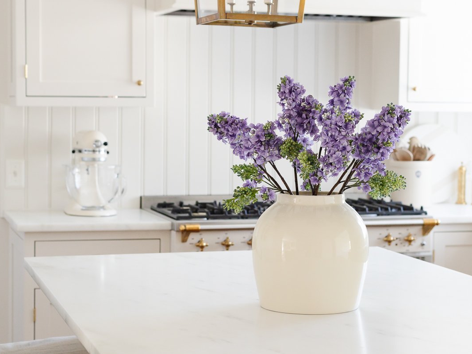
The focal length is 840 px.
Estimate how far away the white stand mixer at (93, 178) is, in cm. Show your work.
Edge pixels: (94, 130), (93, 216)
Real size ≈ 37.9 cm
Apparent size = √((94 - 93)² + (216 - 130)²) = 86 px
Distance from the camera = focal length × real size / apparent size = 840 × 37.9 / 86 = 370.2 cm
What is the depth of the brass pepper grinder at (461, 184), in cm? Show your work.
Edge pixels: (462, 163), (461, 204)
Real size ≈ 21.3 cm
Apparent size = √((462 - 461)² + (204 - 163)²) = 41 px
Distance from the camera = focal length × real size / apparent size = 840 × 21.3 / 41 = 436.4 cm
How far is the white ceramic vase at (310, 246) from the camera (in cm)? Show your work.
Edge pixels: (309, 195), (309, 314)
Real size ≈ 24.8 cm
Apparent size = 314 - 195 = 119 px
Distance from the camera = focal length × real size / apparent size = 840 × 24.8 / 119 = 175.1 cm
